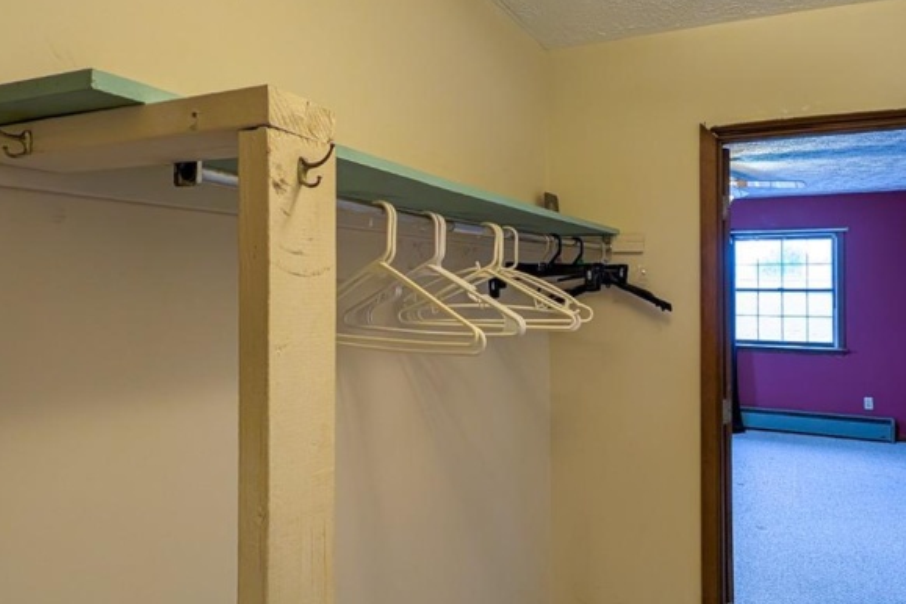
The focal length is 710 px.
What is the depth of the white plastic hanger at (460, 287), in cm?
138.7
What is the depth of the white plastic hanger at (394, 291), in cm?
136.4
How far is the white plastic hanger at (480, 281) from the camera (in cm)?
155.7
